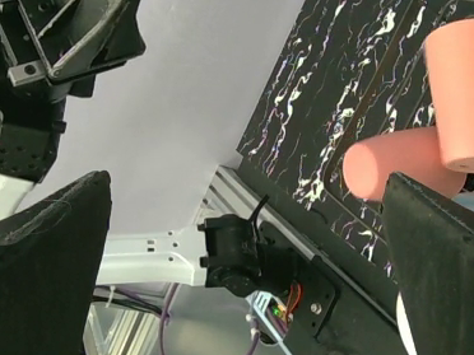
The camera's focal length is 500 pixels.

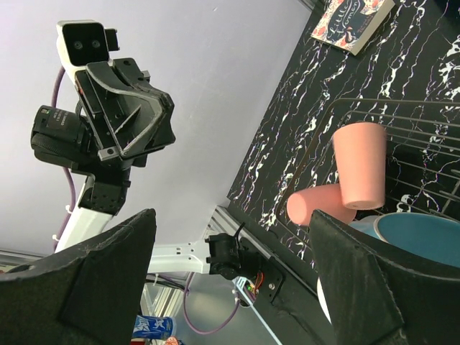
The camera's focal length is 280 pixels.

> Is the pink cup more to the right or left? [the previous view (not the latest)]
Right
